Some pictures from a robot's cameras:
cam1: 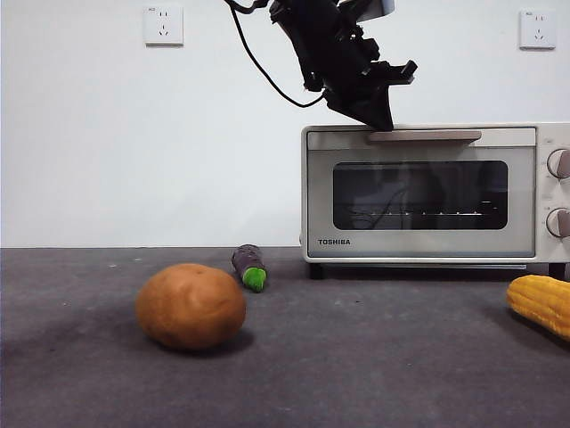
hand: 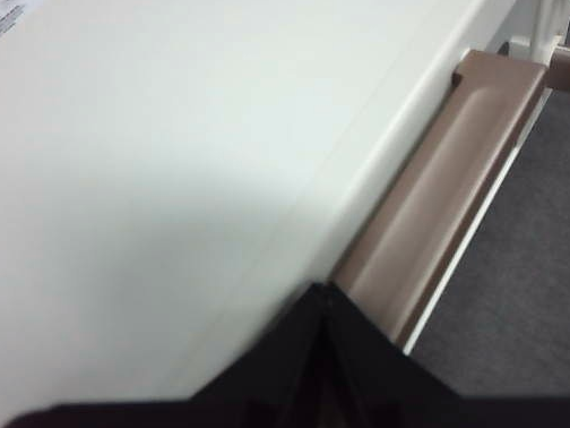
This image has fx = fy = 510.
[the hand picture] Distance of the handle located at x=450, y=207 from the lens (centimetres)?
13.5
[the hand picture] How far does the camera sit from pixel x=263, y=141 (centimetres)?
15.1
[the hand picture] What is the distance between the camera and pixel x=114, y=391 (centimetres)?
13.0
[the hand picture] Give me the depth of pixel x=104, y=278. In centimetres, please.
14.6
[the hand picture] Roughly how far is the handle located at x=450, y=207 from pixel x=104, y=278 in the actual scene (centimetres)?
9.6
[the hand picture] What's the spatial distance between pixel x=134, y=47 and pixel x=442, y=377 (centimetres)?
24.0
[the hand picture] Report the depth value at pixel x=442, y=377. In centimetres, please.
29.8
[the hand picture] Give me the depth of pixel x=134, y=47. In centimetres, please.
18.9
